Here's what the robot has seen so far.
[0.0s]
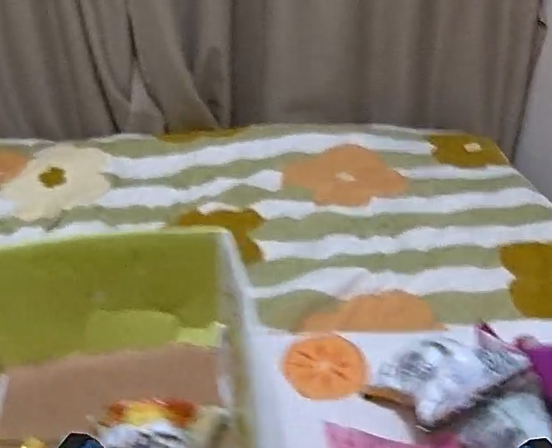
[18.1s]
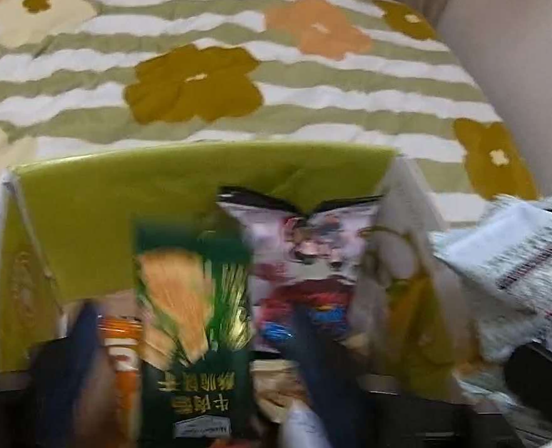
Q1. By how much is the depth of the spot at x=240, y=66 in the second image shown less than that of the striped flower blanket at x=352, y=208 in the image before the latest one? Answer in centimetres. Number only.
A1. 35.5

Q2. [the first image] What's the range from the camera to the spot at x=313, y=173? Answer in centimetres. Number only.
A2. 117.4

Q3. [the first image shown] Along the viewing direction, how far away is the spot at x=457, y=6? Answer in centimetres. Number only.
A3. 135.6

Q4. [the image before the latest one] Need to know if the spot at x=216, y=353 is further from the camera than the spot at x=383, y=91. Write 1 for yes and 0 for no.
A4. 0

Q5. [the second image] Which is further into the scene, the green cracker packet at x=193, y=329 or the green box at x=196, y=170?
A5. green box

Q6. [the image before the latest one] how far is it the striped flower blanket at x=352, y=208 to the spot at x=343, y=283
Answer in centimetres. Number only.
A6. 25.9

